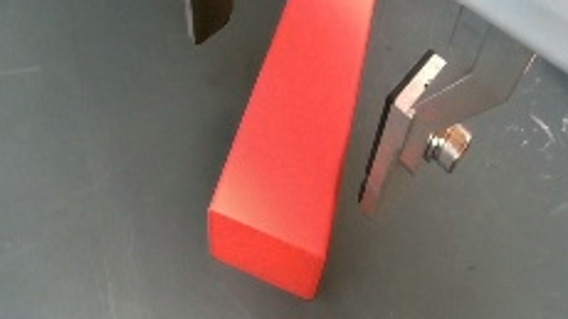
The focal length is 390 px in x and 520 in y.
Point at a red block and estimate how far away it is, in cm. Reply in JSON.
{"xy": [272, 208], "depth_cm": 12.7}
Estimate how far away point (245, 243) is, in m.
0.131
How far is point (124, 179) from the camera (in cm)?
16.0
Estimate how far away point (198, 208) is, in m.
0.156
